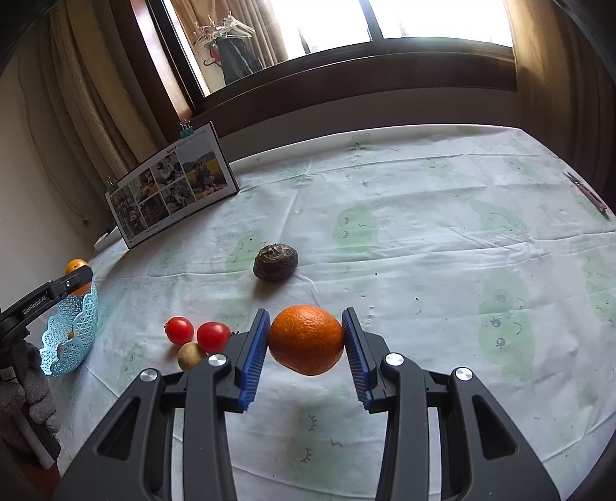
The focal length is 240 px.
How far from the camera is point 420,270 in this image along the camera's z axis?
0.553 ft

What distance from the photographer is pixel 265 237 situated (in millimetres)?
267

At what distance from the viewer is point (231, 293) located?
0.221m

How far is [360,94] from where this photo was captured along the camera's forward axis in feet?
1.831

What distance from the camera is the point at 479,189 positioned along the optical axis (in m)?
0.210

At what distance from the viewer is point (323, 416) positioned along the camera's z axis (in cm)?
11.7

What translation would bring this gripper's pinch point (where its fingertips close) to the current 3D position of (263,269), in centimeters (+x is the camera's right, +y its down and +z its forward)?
(-3.8, -2.4, 7.6)

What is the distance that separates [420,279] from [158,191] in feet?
1.491

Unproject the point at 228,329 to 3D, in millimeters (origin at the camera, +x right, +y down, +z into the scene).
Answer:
(-60, 58, 171)

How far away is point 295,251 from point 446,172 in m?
0.220

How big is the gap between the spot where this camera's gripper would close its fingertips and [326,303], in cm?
5.0

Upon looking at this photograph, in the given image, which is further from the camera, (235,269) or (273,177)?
(273,177)

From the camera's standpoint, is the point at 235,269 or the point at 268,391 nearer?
the point at 268,391

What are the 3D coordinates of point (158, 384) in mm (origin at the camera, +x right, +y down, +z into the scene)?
(-50, 44, 60)

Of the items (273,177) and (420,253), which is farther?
(273,177)

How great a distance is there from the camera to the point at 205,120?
0.681 metres

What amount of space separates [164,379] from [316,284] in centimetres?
14.4

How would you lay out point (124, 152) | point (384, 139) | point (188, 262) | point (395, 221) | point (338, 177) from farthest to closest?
1. point (124, 152)
2. point (384, 139)
3. point (338, 177)
4. point (188, 262)
5. point (395, 221)

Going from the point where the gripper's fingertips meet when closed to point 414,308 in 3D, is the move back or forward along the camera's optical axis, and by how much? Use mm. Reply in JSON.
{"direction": "forward", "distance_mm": 19}

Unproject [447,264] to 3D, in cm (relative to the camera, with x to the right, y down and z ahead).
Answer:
(11.1, 0.8, 16.3)

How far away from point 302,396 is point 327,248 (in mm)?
135

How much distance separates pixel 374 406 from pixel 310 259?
16.4 centimetres

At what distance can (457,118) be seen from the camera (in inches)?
20.16

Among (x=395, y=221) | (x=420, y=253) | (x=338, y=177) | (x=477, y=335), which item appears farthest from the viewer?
(x=338, y=177)

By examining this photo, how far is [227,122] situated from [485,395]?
0.868 m

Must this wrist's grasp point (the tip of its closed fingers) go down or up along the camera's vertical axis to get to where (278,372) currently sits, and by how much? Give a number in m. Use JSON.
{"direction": "down", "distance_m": 0.044}

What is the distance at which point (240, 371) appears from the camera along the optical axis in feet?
0.240
